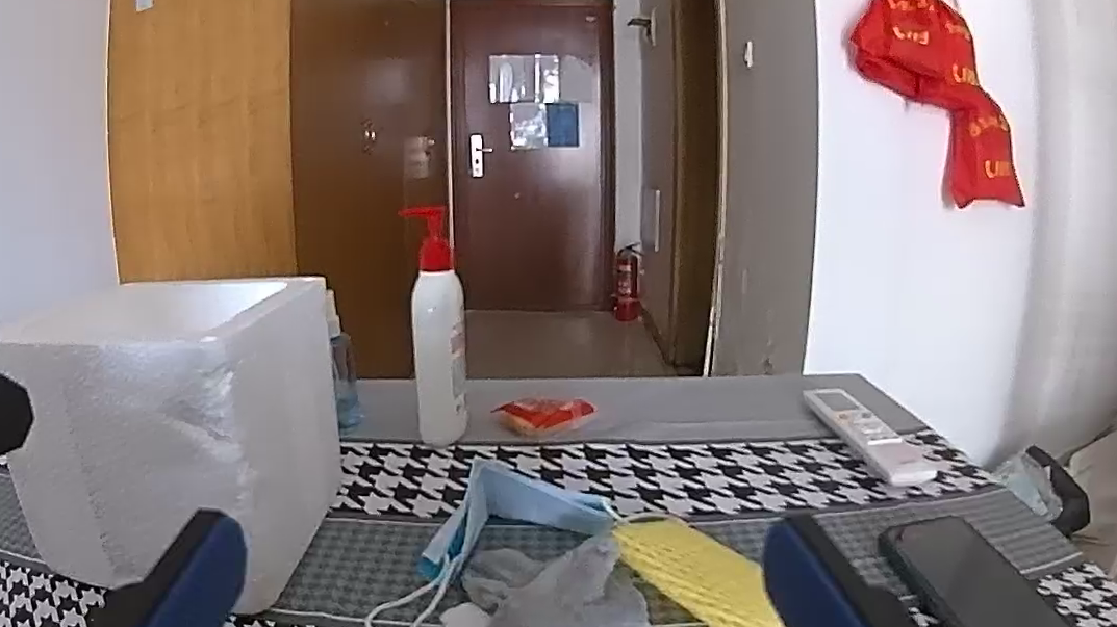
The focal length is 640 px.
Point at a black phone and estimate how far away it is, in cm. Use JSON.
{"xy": [982, 595], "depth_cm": 27.0}
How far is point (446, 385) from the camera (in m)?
0.525
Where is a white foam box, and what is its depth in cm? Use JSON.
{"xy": [170, 428], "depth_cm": 28.4}
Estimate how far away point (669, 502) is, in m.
0.438
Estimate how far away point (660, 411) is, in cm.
60.2
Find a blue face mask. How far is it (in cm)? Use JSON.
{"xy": [513, 512], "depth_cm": 41.5}
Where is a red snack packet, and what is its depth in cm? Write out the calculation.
Pixel: (544, 415)
Endpoints: (498, 419), (594, 411)
Apparent span = √((594 - 498)² + (419 - 411)²) = 96 px
Real span ≈ 8.5 cm
Depth = focal length · real span / apparent span = 640 · 8.5 / 96 = 56.7 cm
